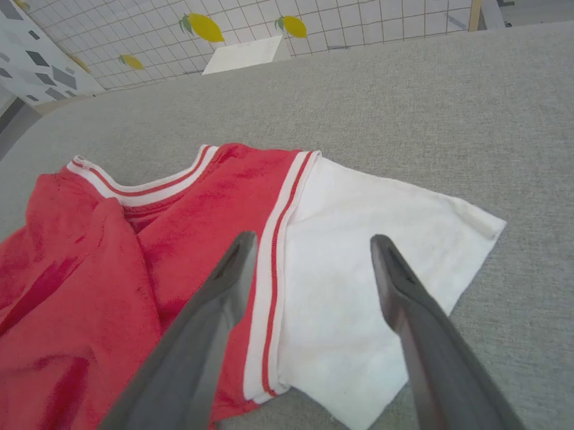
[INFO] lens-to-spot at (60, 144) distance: 39.7 centimetres
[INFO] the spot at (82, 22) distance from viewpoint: 90.8 centimetres
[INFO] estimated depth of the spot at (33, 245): 24.3 centimetres
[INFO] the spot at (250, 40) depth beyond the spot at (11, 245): 58.6 centimetres
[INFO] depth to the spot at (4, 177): 41.9 centimetres
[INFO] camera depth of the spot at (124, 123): 36.2 centimetres
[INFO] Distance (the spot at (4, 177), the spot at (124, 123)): 21.8 centimetres
